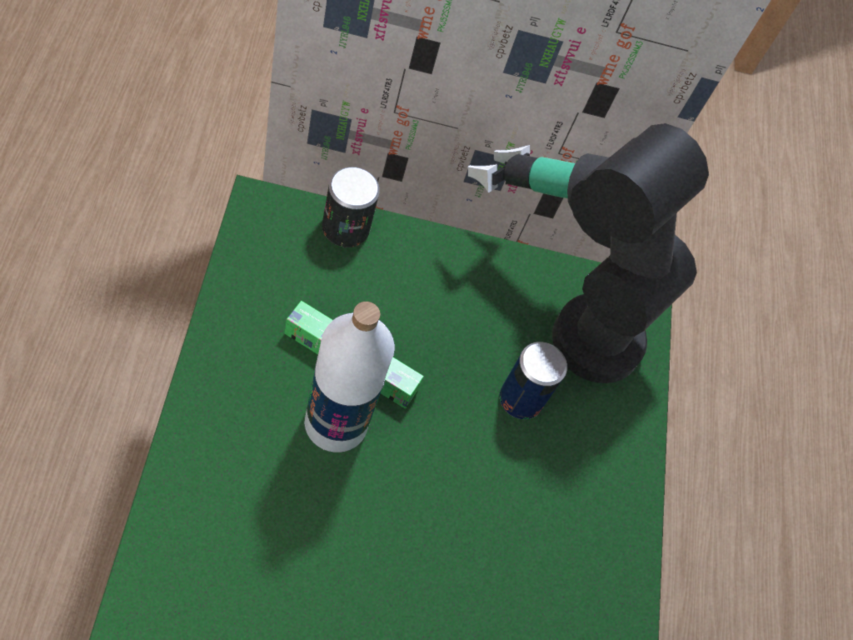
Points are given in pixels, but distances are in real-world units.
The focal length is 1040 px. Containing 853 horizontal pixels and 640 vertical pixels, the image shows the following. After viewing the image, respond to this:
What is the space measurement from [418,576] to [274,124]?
0.972m

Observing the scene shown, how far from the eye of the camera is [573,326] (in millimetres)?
1547

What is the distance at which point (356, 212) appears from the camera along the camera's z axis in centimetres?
149.8

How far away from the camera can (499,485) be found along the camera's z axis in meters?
1.439

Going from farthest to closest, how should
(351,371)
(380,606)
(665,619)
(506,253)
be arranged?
(665,619)
(506,253)
(380,606)
(351,371)

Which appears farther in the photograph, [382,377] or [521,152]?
[521,152]

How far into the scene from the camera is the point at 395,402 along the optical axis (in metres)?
1.468

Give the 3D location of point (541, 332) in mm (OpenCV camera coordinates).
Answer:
(174, 20, 1572)

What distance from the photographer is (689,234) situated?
8.291 feet

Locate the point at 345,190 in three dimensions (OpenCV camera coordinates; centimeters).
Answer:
(-11.7, -18.6, 149.7)

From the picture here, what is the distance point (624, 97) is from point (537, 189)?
407 millimetres

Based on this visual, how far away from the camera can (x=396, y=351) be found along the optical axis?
4.957 ft

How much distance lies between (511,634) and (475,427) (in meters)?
0.289

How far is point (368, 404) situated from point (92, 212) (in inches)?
47.08

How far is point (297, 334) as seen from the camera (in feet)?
4.823

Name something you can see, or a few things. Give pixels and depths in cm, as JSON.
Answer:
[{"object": "can", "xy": [350, 207], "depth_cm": 148.8}]

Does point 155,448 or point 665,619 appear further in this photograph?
point 665,619

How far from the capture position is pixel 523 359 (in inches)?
55.19
